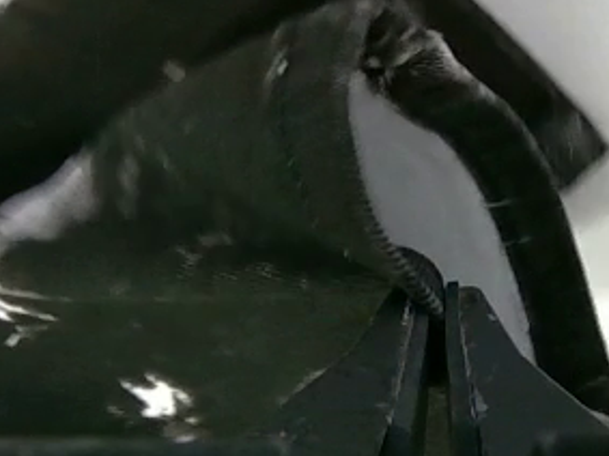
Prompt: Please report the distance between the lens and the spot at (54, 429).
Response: 253mm

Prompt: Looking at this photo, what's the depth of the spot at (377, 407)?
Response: 89mm

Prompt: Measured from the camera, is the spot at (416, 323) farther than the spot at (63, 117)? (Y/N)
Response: N

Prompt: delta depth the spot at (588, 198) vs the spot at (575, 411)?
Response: 151mm

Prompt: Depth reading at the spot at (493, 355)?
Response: 103mm

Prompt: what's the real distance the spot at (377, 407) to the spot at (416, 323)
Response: 34mm

